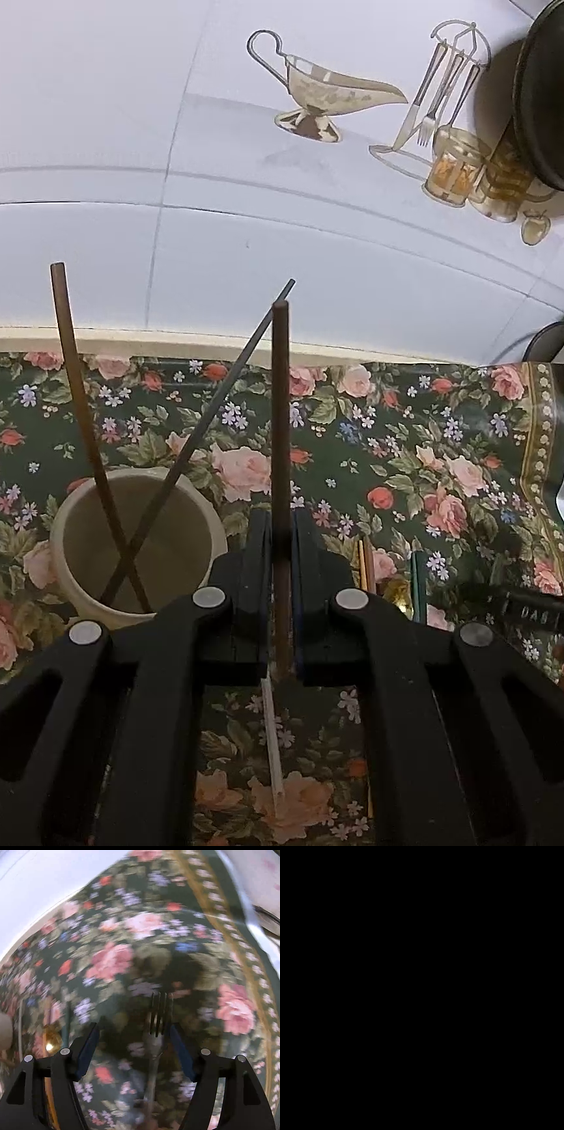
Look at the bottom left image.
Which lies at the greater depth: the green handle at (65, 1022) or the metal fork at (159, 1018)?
green handle

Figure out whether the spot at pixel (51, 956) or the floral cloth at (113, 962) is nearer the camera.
floral cloth at (113, 962)

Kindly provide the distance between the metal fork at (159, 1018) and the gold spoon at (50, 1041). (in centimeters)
13.7

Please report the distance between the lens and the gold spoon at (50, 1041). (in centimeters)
13.1

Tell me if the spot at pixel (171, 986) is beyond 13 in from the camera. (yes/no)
no

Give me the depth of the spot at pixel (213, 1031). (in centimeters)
11.1

